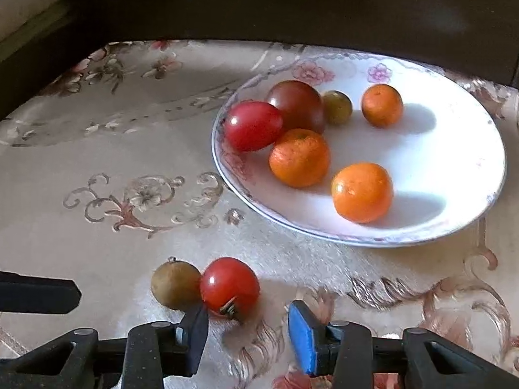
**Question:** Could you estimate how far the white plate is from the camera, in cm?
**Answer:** Around 17.9 cm.

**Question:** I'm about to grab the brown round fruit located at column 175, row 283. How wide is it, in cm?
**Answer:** Looks like 2.5 cm.

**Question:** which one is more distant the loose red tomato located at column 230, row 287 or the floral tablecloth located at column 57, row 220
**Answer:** That's the floral tablecloth.

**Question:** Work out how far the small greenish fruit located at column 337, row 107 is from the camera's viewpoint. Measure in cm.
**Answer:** That's 22.8 cm.

